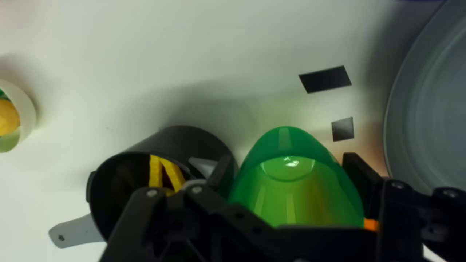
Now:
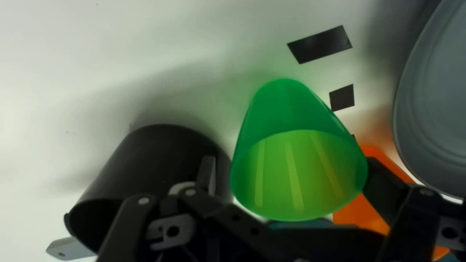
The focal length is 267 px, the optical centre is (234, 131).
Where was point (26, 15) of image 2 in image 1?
[111, 29]
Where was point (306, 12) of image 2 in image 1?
[315, 52]
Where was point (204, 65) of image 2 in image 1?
[230, 83]
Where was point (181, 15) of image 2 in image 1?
[221, 42]
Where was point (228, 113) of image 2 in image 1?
[242, 129]
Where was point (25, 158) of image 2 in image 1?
[63, 146]
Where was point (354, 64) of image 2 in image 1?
[352, 96]
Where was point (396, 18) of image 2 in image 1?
[387, 64]
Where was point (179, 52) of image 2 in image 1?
[213, 70]
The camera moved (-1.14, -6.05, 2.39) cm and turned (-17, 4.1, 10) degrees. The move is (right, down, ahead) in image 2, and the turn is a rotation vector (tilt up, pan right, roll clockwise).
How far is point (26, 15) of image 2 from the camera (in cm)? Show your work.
Match in image 1: (111, 29)
Lens distortion: small
With the camera's turn undone = (111, 29) rotated by (17, -4.1, -10) degrees = (36, -51)
Parallax in y = -51 - 15 = -66 px
Pixels from centre = -51 - 131 = -182 px
Depth = (focal length × move down - pixels from centre × move ahead) / parallax = (267 × (-6.05) - (-182) × 2.39) / (-66) = (-1615.35 - (-434.98)) / (-66) = -1180.37 / (-66) = 17.9 cm
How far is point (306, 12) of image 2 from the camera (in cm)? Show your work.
Match in image 1: (315, 52)
Lens distortion: small
With the camera's turn undone = (315, 52) rotated by (17, -4.1, -10) degrees = (281, -57)
Parallax in y = -57 - 12 = -69 px
Pixels from centre = -57 - 131 = -188 px
Depth = (focal length × move down - pixels from centre × move ahead) / parallax = (267 × (-6.05) - (-188) × 2.39) / (-69) = (-1615.35 - (-449.32)) / (-69) = -1166.03 / (-69) = 16.9 cm
